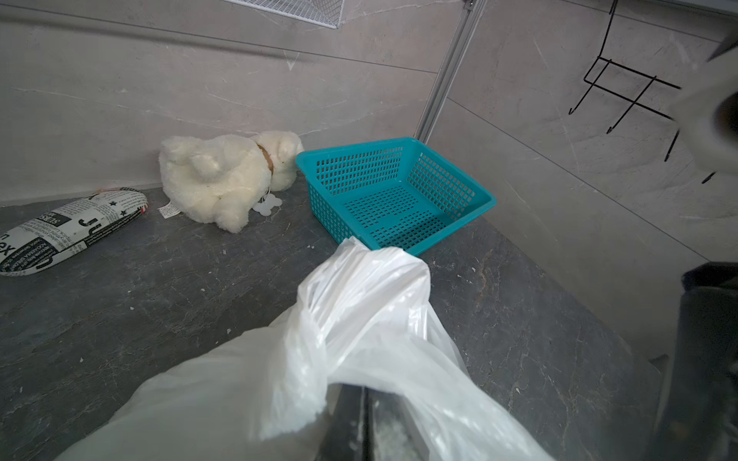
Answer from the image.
[request] Depth reading at the spot at pixel x=607, y=311 (cm)? No need to be exact.
[reply] 58 cm
[request] The spot at pixel x=561, y=245 is how far from the camera (cm)? No need to be exact.
[reply] 63 cm
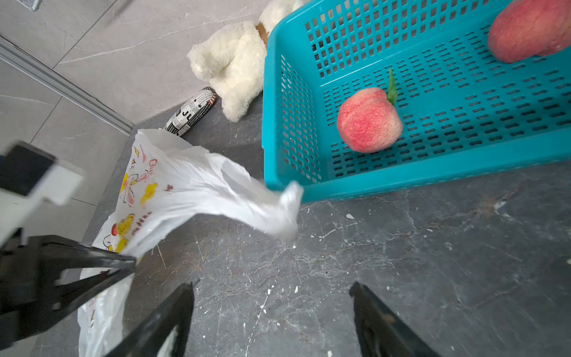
[request] Depth reading at the spot at pixel x=53, y=150 (cm)? No need to be exact.
[reply] 58 cm
[request] The spot at pixel x=267, y=165 is how far from the camera (cm)? No need to be exact.
[reply] 19 cm
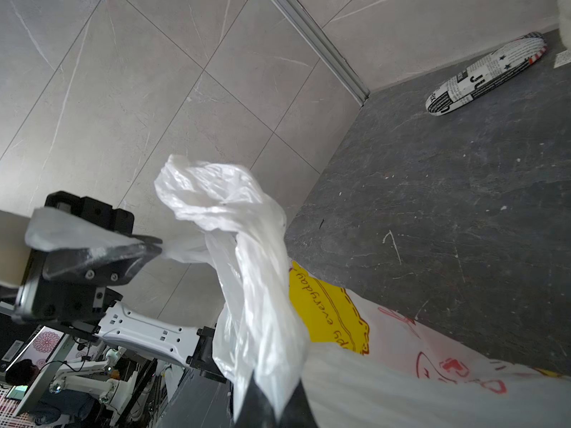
[request] Depth reading at the spot at pixel x=564, y=71 (cm)? No need to be exact.
[reply] 33 cm
[request] The spot at pixel x=348, y=212 is how far from the camera (cm)? No need to be exact.
[reply] 55 cm
